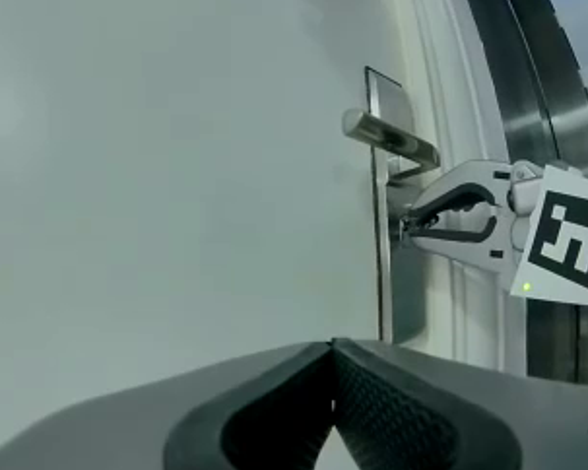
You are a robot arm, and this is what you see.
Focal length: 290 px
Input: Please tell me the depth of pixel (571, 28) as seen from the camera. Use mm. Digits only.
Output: 410
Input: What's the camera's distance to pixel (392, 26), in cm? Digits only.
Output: 36.2
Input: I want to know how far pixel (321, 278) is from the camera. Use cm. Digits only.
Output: 25.9
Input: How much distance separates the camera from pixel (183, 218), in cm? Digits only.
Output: 20.4
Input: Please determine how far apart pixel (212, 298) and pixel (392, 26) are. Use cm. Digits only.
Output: 44.5
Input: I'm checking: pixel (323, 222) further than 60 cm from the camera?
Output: No.
